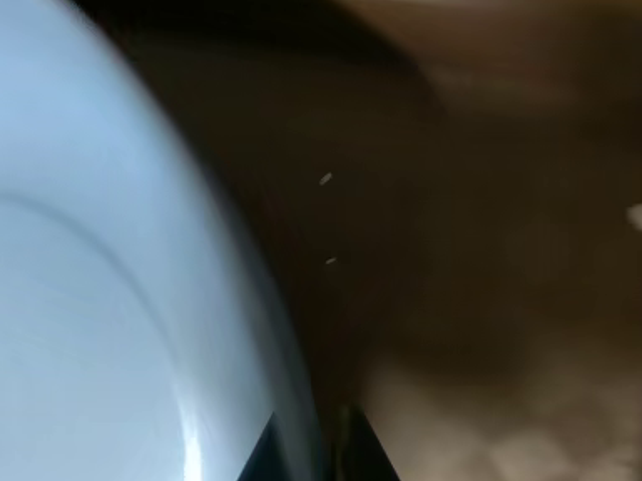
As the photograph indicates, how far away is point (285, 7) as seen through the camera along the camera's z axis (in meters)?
0.121

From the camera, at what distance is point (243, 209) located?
123mm

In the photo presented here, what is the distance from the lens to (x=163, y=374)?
0.411ft

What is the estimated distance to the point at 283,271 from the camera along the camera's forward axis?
121mm

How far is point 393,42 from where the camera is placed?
117mm

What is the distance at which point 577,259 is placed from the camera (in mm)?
112

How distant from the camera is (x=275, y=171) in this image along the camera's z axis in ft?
0.401

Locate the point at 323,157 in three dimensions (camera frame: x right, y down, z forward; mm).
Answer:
(0, -18, 120)

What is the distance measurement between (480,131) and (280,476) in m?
0.080

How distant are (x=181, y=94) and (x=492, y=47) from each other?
0.227 feet

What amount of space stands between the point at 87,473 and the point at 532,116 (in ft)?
0.430

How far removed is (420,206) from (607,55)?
0.156 feet

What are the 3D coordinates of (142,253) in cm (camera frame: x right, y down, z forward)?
(-4.2, 0.3, 12.5)

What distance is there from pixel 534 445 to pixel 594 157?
0.198 feet

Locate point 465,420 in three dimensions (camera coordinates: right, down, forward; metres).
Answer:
(0.031, 0.038, 0.115)

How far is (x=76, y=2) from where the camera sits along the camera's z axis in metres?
0.130

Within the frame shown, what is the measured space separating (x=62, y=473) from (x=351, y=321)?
0.082 m

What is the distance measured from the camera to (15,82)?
4.95 inches
